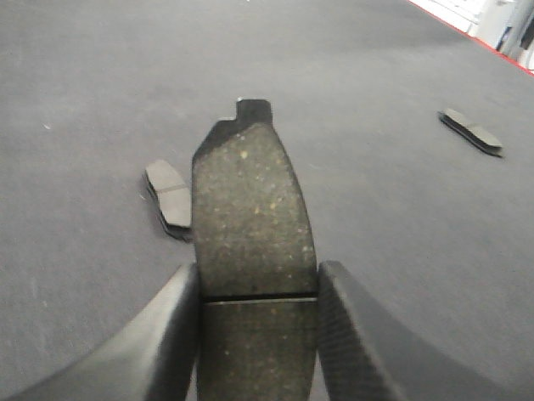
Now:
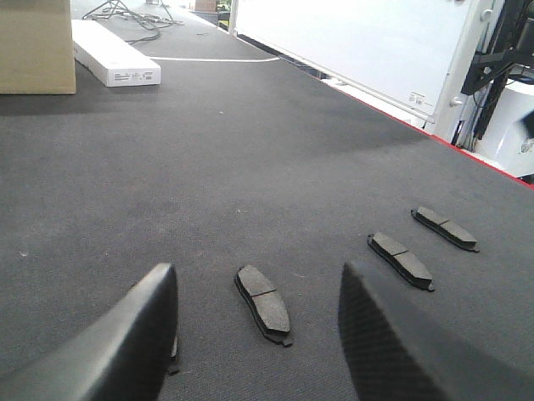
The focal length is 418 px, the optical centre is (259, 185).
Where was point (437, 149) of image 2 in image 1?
[477, 52]
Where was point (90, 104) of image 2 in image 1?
out of view
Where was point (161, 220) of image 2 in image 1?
[181, 105]
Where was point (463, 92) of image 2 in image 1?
out of view
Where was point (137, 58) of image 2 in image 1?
out of view
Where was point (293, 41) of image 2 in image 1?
out of view
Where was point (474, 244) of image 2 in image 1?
[500, 149]
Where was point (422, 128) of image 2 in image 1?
[465, 30]
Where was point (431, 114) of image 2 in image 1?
[477, 13]
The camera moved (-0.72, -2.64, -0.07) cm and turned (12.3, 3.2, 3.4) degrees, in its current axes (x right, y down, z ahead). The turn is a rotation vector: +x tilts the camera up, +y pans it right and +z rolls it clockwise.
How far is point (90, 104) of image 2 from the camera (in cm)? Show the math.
In image 1: out of view, so can't triangulate
Depth by eye ≈ 91.0 cm
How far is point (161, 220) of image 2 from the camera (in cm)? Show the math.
In image 1: (181, 105)
Lens distortion: small
With the camera's turn undone = (181, 105) rotated by (-12.3, -3.2, -3.4) degrees = (156, 201)
Disparity in y = 201 - 220 = -19 px
Pixels from centre = 201 - 185 = 16 px
Depth = (focal length × move down - pixels from centre × move ahead) / disparity = (418 × (-2.64) - 16 × (-0.07)) / (-19) = (-1103.52 - (-1.12)) / (-19) = -1102.4 / (-19) = 58.0 cm
